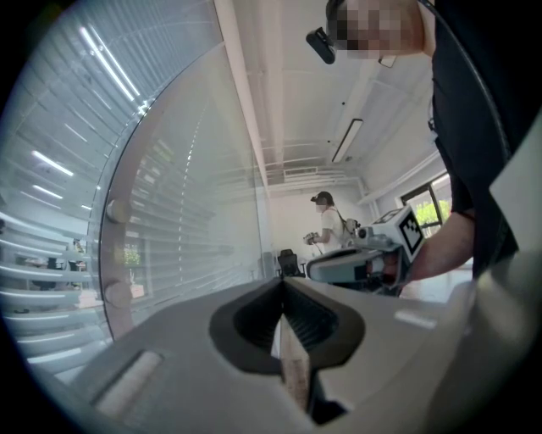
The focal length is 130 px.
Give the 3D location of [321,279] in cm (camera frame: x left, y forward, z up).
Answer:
(-6.0, 14.4, -8.2)

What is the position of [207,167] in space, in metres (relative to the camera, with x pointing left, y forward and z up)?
(0.224, 0.396, 0.160)

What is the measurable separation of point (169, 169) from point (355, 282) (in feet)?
1.341

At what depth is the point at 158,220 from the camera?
0.188m

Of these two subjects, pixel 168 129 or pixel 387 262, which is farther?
pixel 168 129

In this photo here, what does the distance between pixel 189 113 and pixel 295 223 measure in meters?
3.177

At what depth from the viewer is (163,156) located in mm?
200

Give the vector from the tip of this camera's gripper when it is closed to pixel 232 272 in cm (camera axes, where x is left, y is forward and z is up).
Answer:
(18.1, 38.8, -19.4)

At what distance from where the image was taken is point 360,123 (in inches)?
59.30

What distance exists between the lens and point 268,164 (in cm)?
332.5

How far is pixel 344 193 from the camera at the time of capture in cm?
341.4

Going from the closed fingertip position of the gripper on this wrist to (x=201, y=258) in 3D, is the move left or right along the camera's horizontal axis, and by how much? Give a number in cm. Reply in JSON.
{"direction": "left", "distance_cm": 20.4}

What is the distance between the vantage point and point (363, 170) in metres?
3.246

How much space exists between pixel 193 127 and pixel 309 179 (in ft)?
10.555

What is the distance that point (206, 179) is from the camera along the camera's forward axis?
1.262 ft

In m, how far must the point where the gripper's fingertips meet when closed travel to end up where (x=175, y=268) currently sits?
0.238

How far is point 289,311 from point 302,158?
11.648ft

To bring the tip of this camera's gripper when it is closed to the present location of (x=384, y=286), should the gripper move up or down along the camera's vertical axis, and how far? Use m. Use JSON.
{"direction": "down", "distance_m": 0.048}

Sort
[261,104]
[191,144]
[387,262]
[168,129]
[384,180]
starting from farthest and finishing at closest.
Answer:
[384,180], [261,104], [191,144], [168,129], [387,262]

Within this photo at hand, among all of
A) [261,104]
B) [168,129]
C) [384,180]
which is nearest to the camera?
[168,129]

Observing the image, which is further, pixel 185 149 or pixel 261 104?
pixel 261 104

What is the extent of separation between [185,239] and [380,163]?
396.9 centimetres

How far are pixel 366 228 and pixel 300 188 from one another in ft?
11.659

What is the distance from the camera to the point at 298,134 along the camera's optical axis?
2501mm

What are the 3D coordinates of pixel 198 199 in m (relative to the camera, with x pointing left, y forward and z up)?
(0.214, 0.333, 0.041)

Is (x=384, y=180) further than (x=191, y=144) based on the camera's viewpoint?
Yes

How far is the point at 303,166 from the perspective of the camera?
3267 millimetres
